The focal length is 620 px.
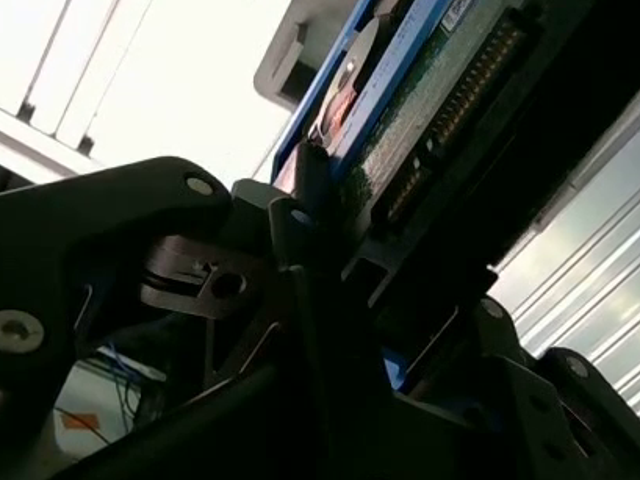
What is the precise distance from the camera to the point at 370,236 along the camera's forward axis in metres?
0.118

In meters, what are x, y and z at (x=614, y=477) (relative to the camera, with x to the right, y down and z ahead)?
(0.051, 0.041, 0.106)

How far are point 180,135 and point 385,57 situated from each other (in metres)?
0.257

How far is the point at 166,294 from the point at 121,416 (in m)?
1.423

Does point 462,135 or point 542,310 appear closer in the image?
point 462,135

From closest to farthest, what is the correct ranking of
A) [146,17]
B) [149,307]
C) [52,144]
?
[149,307] < [146,17] < [52,144]

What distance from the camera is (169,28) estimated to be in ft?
1.158

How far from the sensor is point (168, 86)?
370mm

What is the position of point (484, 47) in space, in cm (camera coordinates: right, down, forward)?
(2.7, -3.2, 10.3)

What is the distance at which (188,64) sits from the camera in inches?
14.33

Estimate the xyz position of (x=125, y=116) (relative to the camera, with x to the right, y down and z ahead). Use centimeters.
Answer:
(-11.9, -7.6, 38.0)

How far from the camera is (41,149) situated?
1.272 ft

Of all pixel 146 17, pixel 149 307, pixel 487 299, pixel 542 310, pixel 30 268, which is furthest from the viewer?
pixel 542 310

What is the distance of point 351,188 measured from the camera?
13.7 cm

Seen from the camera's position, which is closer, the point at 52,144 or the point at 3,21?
the point at 3,21

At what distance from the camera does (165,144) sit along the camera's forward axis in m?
0.389

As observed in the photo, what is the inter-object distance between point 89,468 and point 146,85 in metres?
0.339

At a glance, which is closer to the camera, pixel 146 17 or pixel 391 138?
pixel 391 138

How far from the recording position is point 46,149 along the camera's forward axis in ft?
1.272

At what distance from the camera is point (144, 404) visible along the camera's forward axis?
1337mm

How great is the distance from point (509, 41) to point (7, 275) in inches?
3.23

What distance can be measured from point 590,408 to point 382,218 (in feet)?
0.174

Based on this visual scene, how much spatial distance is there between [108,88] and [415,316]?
1.004 feet
